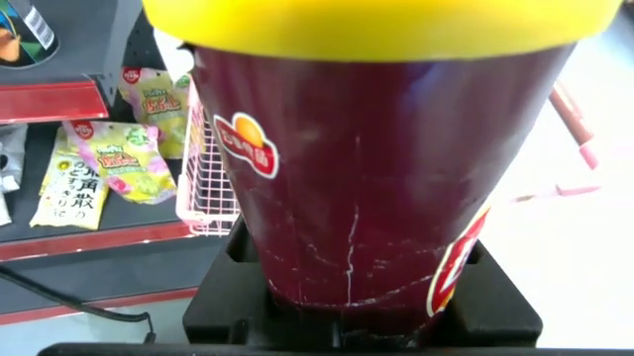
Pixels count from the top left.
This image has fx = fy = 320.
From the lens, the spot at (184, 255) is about 104 centimetres away.
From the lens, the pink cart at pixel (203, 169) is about 63 centimetres away.
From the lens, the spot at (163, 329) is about 104 centimetres away.
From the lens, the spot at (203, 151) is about 63 centimetres away.
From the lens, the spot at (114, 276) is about 100 centimetres away.
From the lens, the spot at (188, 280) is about 101 centimetres away.
